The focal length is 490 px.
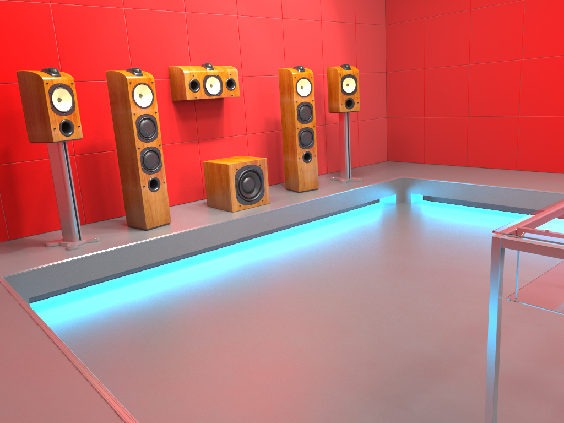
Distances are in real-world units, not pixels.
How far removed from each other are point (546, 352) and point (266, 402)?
114cm

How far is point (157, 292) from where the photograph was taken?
285 cm

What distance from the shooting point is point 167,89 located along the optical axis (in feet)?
12.5

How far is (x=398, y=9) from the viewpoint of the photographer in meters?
5.21

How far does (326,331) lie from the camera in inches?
88.7

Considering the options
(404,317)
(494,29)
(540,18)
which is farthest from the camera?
(494,29)

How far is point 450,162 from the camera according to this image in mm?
5094

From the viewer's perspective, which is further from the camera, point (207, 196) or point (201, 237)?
point (207, 196)

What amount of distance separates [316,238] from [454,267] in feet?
3.59

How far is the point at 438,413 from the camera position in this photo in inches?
64.4

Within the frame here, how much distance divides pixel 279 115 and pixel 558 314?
2.99 m

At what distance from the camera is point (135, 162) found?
124 inches

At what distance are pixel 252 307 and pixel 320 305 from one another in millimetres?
354

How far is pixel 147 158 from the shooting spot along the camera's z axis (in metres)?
3.18

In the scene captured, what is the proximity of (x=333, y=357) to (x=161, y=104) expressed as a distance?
2547 mm

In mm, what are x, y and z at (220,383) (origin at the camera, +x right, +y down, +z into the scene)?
(-240, 667, 1892)

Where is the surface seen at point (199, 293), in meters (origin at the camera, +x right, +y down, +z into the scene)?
(-0.47, 0.47, 2.79)

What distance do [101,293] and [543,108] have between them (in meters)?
3.91

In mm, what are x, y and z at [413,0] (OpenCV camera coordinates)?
(1365, -2180, 5055)

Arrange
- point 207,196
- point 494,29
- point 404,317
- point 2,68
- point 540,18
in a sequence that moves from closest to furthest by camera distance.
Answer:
point 404,317, point 2,68, point 207,196, point 540,18, point 494,29

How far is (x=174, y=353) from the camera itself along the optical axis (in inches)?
84.1

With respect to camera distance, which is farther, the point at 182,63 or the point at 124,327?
the point at 182,63

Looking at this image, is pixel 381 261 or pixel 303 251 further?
pixel 303 251
